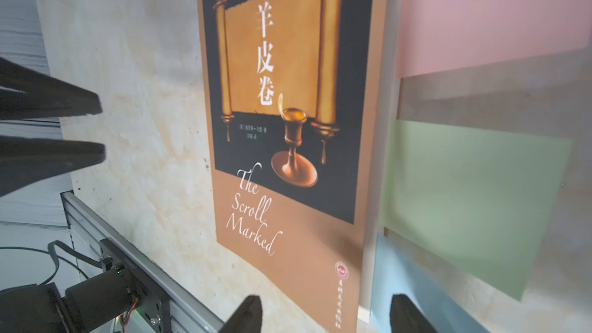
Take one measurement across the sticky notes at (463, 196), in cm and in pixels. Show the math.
Actual span ~ 6.1 cm
Edges: (444, 259), (484, 129)
Apparent span = sqrt((484 - 444)**2 + (259 - 129)**2) = 136 px
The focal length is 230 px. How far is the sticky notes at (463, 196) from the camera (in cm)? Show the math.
Distance from the camera = focal length * actual span / apparent span = 230 * 6.1 / 136 = 10.3 cm
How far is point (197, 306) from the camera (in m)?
0.272
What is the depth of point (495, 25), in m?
0.090
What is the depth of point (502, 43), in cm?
9.0
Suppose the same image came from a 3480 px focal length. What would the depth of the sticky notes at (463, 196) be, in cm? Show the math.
Distance from the camera = focal length * actual span / apparent span = 3480 * 6.1 / 136 = 156.1 cm
